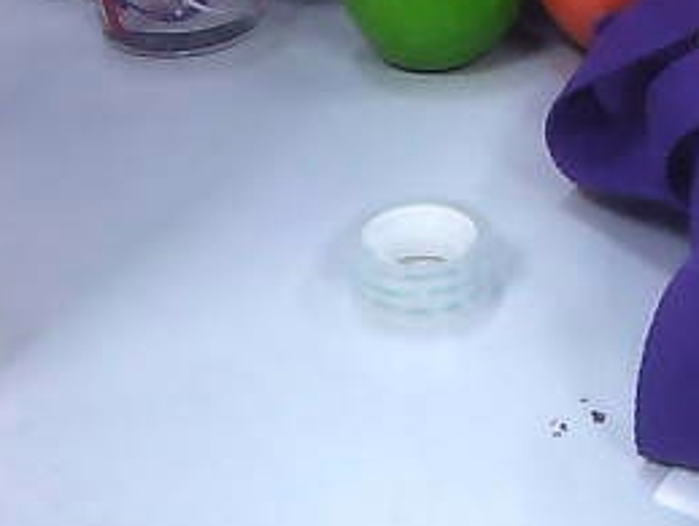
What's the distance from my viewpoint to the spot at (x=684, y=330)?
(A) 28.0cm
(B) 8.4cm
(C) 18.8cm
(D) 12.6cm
A
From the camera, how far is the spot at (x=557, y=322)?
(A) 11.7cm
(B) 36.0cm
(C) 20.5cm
B
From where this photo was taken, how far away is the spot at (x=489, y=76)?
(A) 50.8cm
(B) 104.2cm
A
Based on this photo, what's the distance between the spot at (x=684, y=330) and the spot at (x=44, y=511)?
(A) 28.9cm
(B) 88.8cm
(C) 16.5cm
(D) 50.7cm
C
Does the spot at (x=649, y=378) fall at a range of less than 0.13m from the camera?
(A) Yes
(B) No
B
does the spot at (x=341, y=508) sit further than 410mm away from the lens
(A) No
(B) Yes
A
